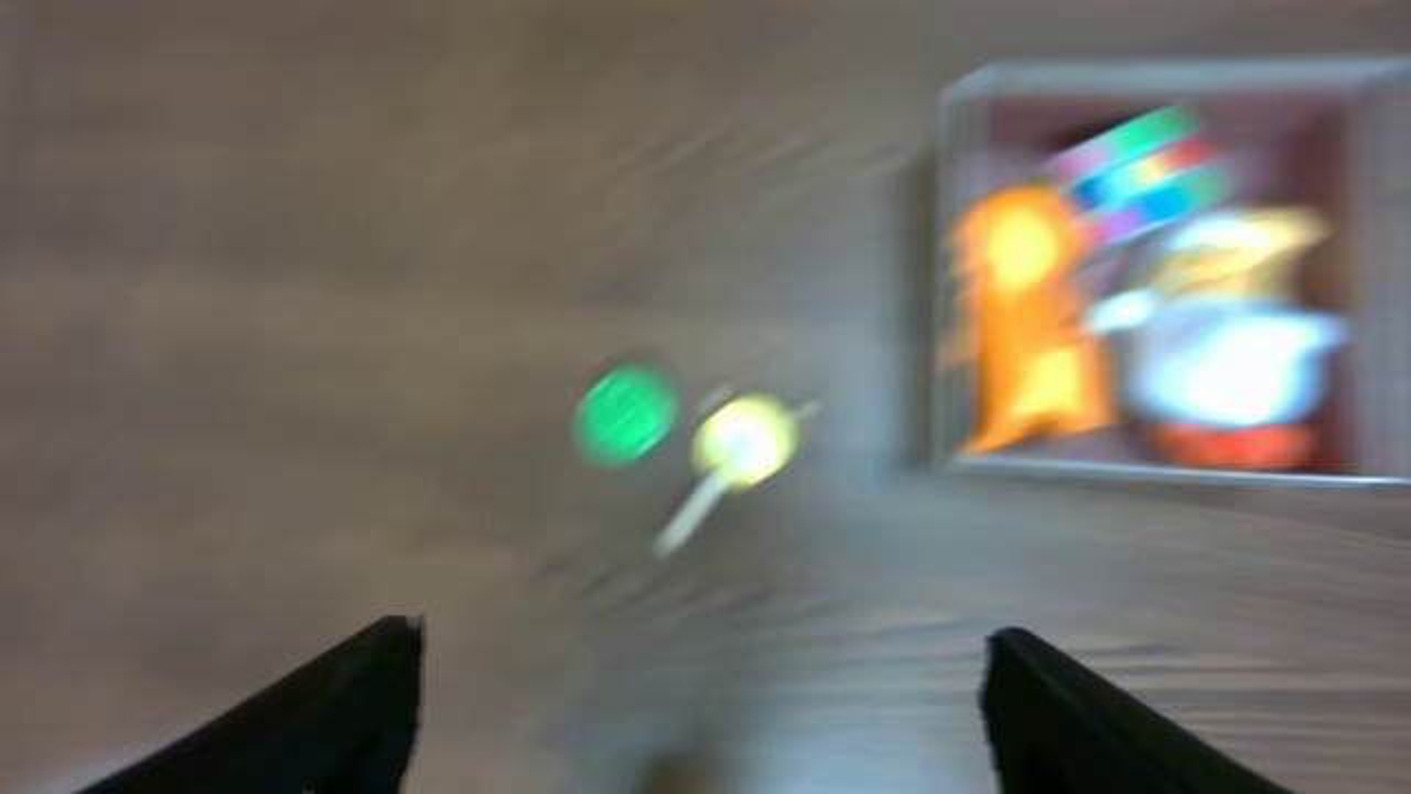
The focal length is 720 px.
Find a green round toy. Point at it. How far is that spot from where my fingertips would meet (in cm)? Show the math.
Where the fingertips would meet: pixel (701, 652), depth ~ 9.5 cm
Green round toy: pixel (625, 420), depth ~ 42.9 cm
Forward = object depth - fingertip depth = 42.9 - 9.5 = 33.4 cm
Right of the fingertips ~ -4.9 cm
Down from the fingertips ~ -2.1 cm
Straight-line distance = sqrt(forward**2 + right**2 + down**2) = sqrt(33.4**2 + (-4.9)**2 + (-2.1)**2) = 33.8 cm
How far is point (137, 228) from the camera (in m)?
0.51
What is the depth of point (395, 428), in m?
0.47
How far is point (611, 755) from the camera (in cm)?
43.9
